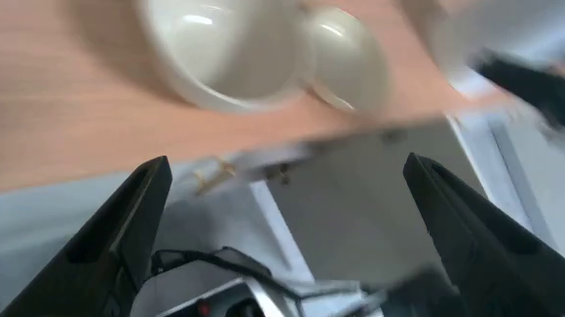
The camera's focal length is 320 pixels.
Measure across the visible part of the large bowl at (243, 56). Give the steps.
True size ~ 13.1 cm
Endpoints: (157, 56), (309, 56)
Size in pixels = 309 - 157 = 152 px
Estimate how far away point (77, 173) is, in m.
0.218
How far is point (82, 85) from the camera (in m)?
0.239
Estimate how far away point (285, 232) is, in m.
1.216
